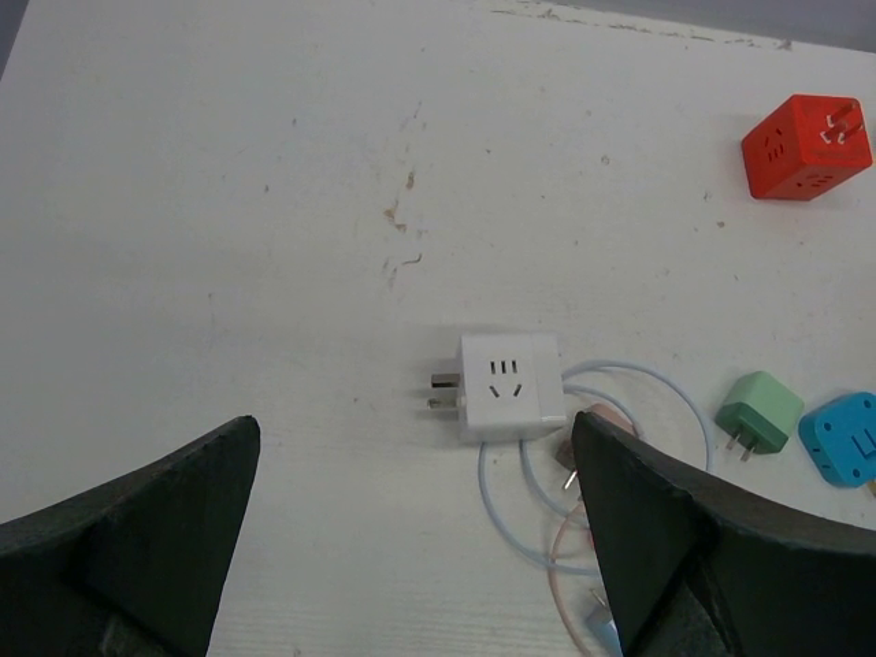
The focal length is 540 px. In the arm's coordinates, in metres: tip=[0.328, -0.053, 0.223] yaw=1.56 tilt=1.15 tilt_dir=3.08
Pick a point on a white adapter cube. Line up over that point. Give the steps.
White adapter cube: pixel (508, 388)
Where the gripper would land: (396, 466)
Error right in the picture ≈ 0.062 m
Error up in the picture ≈ 0.041 m
Picture right, in the arm's axes = (cos(yaw), sin(yaw)) = (cos(1.56), sin(1.56)) = (0.011, 1.000)
Picture up, in the arm's axes = (-sin(yaw), cos(yaw)) = (-1.000, 0.011)
Move = error right × picture right + error up × picture up = 0.062 × (0.011, 1.000) + 0.041 × (-1.000, 0.011) = (-0.040, 0.062) m
Target = tip + move = (0.328, -0.053) + (-0.040, 0.062) = (0.288, 0.009) m
Length of the move = √((-0.040)² + 0.062²) = 0.074 m
Lined up before the move (within 0.02 m)? 0.074 ≥ 0.02, so no
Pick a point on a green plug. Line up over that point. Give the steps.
Green plug: pixel (758, 415)
Where the gripper would land: (396, 466)
Error right in the picture ≈ 0.245 m
Error up in the picture ≈ 0.033 m
Picture right, in the arm's axes = (cos(yaw), sin(yaw)) = (cos(1.56), sin(1.56)) = (0.011, 1.000)
Picture up, in the arm's axes = (-sin(yaw), cos(yaw)) = (-1.000, 0.011)
Move = error right × picture right + error up × picture up = 0.245 × (0.011, 1.000) + 0.033 × (-1.000, 0.011) = (-0.030, 0.245) m
Target = tip + move = (0.328, -0.053) + (-0.030, 0.245) = (0.298, 0.192) m
Length of the move = √((-0.030)² + 0.245²) = 0.247 m
Lined up before the move (within 0.02 m)? 0.247 ≥ 0.02, so no
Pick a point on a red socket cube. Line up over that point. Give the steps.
Red socket cube: pixel (808, 147)
Where the gripper would land: (396, 466)
Error right in the picture ≈ 0.299 m
Error up in the picture ≈ 0.228 m
Picture right, in the arm's axes = (cos(yaw), sin(yaw)) = (cos(1.56), sin(1.56)) = (0.011, 1.000)
Picture up, in the arm's axes = (-sin(yaw), cos(yaw)) = (-1.000, 0.011)
Move = error right × picture right + error up × picture up = 0.299 × (0.011, 1.000) + 0.228 × (-1.000, 0.011) = (-0.225, 0.302) m
Target = tip + move = (0.328, -0.053) + (-0.225, 0.302) = (0.103, 0.249) m
Length of the move = √((-0.225)² + 0.302²) = 0.377 m
Lined up before the move (within 0.02 m)? 0.377 ≥ 0.02, so no
